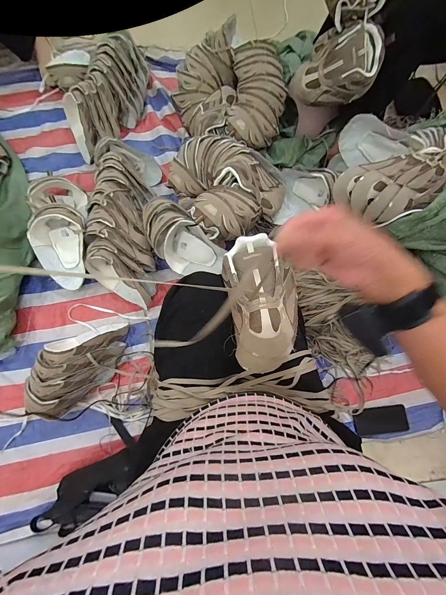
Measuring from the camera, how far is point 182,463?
0.784 ft

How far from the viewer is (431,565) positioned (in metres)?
0.156

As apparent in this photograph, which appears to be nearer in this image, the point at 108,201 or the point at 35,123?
the point at 108,201

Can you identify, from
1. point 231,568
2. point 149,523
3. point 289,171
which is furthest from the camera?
point 289,171

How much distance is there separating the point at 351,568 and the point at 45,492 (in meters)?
0.895

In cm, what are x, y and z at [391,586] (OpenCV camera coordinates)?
(9.5, 16.3, 14.6)

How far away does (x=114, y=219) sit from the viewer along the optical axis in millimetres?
777

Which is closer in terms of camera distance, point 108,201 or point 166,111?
point 108,201

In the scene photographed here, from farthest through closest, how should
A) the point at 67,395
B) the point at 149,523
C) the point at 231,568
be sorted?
the point at 67,395
the point at 149,523
the point at 231,568

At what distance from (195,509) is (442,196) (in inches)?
28.20

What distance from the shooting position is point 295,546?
166 mm

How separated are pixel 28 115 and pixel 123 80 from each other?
16.08 inches

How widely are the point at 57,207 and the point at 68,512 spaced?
832 millimetres

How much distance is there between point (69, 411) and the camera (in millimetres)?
734

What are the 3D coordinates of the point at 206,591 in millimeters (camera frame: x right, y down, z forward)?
(-10, 166, 146)

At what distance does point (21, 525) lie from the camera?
0.708 m

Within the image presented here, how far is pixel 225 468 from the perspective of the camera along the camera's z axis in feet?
0.739

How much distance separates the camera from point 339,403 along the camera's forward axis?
2.561 feet

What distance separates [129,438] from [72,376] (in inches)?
10.02

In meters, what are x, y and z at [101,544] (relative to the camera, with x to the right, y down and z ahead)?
(-0.084, 0.171, 0.180)

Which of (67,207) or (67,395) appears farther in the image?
(67,207)

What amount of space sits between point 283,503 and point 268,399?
206mm

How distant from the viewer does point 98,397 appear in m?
0.792
